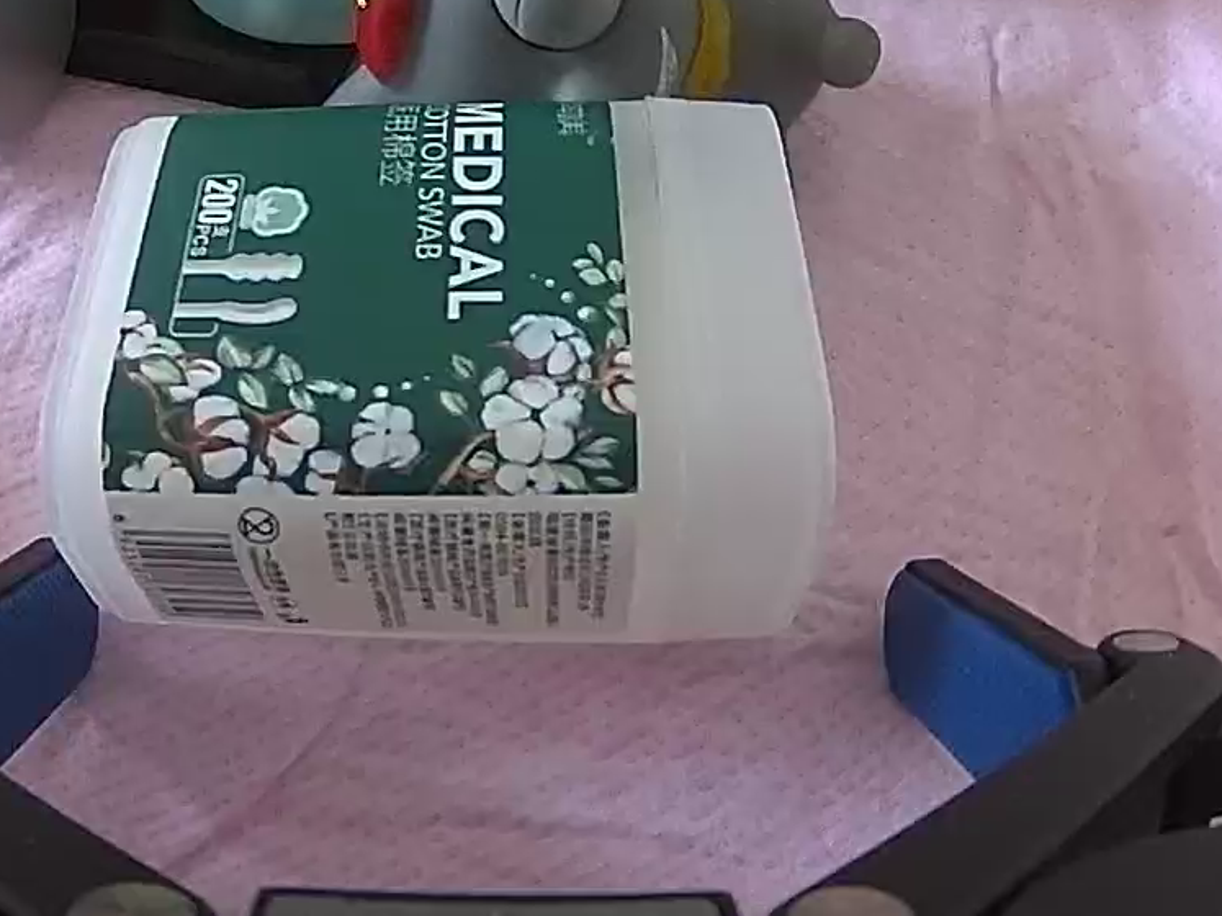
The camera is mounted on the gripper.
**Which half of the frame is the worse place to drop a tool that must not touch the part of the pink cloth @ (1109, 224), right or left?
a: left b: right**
b

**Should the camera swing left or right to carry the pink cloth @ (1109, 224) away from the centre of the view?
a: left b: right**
a

